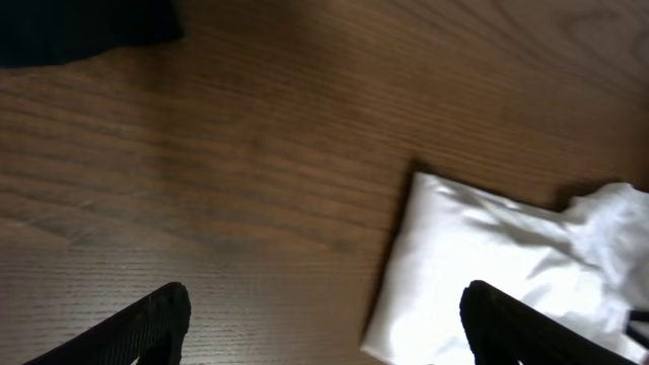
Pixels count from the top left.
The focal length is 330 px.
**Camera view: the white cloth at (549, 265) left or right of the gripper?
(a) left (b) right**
(b) right

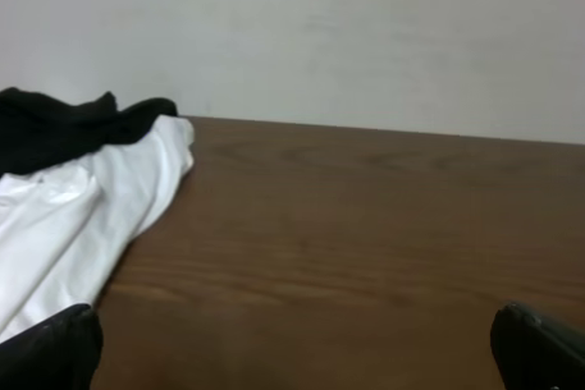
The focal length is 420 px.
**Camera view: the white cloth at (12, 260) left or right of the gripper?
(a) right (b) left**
(b) left

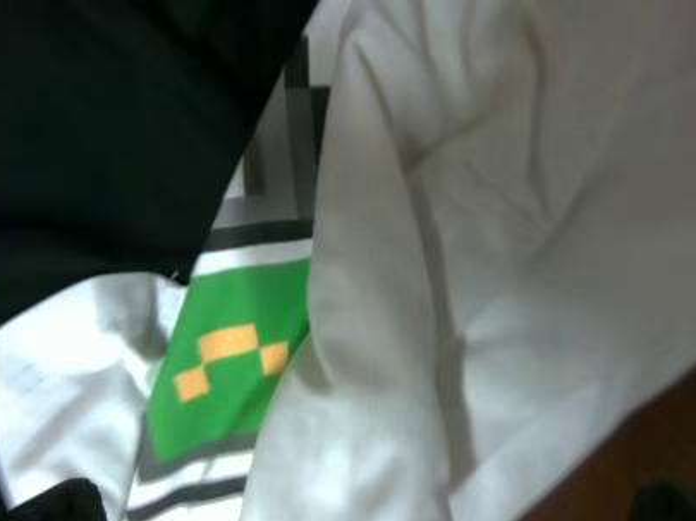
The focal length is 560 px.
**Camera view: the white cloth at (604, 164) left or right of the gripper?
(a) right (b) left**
(a) right

